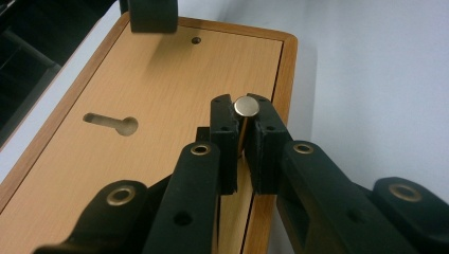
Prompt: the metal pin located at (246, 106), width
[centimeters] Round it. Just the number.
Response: 1

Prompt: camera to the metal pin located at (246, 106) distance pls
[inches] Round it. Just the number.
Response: 4

